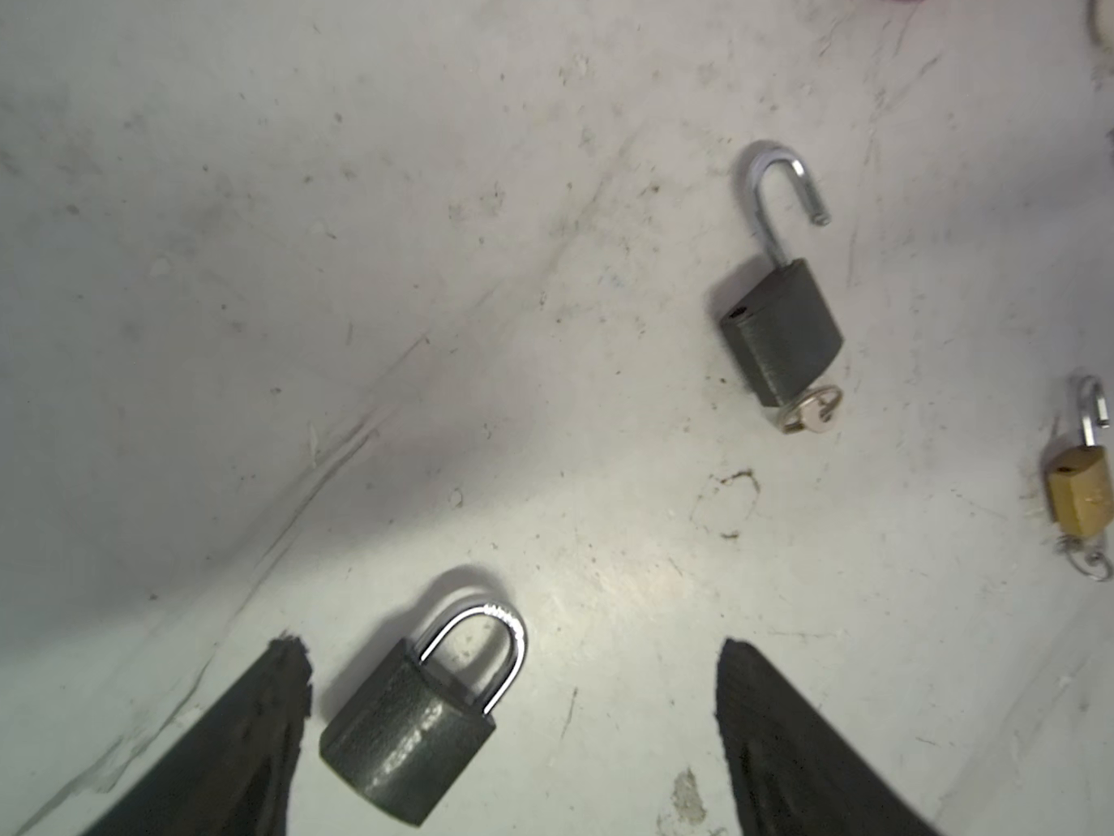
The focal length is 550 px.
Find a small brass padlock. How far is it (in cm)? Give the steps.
Position in the image: (1081, 487)
Edge pixels: (1047, 482), (1111, 477)
Apparent size = √((1111 − 1047)² + (482 − 477)²) = 64 px
Real size ≈ 2.3 cm
Distance = focal length × real size ÷ apparent size = 550 × 2.3 ÷ 64 = 19.8 cm
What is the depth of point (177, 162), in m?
0.12
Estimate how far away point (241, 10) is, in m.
0.12
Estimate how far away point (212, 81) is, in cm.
12.1
